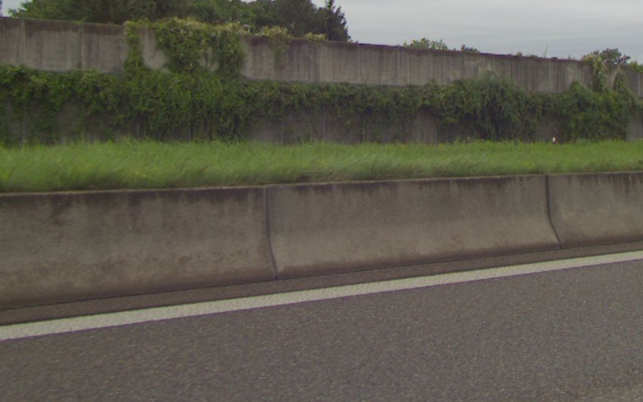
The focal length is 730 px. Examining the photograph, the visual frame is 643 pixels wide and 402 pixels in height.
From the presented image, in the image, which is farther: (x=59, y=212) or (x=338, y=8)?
(x=338, y=8)

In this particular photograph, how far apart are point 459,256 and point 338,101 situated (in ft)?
109

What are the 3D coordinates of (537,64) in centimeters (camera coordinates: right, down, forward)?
(1441, -870, 4757)

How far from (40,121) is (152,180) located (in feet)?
28.8

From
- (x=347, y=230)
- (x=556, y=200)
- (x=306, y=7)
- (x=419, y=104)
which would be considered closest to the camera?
(x=347, y=230)

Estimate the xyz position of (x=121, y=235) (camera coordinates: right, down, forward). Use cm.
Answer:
(-163, 26, 613)

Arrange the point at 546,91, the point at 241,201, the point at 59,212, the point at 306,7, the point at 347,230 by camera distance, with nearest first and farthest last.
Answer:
the point at 59,212 → the point at 241,201 → the point at 347,230 → the point at 546,91 → the point at 306,7

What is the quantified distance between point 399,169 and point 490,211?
1.20 metres

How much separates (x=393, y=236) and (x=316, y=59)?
33.3 m

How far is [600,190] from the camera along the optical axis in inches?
349

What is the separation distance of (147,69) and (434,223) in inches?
1155

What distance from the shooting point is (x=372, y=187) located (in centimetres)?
728

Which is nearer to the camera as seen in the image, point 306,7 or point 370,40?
point 370,40

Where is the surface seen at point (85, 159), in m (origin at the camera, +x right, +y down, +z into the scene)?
(-2.16, -0.38, 6.79)

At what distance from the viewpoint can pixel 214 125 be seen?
36516mm

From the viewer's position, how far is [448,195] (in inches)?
305

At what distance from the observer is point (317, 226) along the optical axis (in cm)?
696

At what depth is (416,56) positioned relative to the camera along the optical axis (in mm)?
42791

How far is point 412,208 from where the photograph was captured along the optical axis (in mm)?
7518

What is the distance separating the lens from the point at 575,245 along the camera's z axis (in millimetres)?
8166

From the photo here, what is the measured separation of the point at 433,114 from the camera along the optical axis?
1689 inches

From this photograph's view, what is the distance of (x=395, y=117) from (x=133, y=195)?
1427 inches

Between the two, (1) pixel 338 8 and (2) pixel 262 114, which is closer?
(2) pixel 262 114
